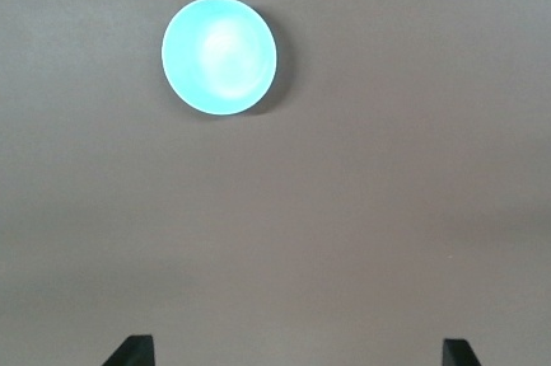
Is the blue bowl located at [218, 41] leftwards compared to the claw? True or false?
True
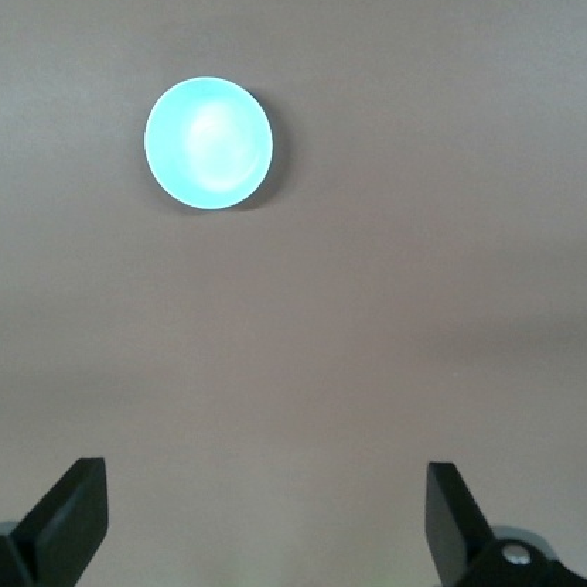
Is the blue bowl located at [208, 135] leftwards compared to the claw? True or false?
True
